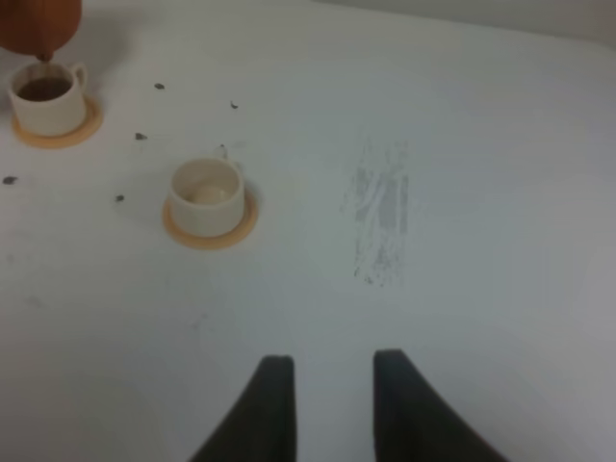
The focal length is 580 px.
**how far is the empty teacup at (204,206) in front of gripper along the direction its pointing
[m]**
0.300 m.

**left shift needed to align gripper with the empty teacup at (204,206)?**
Yep.

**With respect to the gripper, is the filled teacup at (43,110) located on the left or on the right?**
Left.

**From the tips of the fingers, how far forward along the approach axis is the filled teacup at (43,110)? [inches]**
15.2 in.

